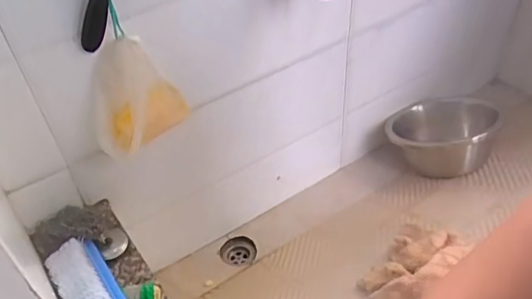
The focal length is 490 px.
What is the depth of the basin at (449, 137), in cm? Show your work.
Endpoints: (384, 126), (499, 126)
True size ~ 19.6 cm
Size in the image = 499 - 384 = 115 px
Distance from the camera = focal length * true size / size in the image = 490 * 19.6 / 115 = 83.5 cm
